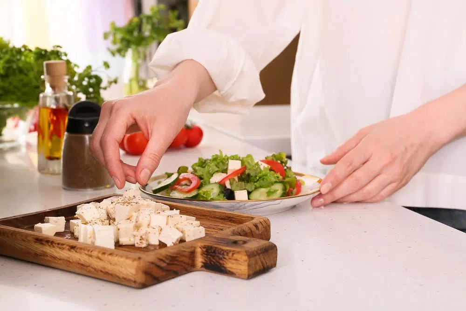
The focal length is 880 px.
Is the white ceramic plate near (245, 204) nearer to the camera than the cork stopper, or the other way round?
the white ceramic plate
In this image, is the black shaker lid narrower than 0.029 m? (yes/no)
no
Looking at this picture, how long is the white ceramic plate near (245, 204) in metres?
0.2 m
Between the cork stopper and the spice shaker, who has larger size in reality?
the spice shaker
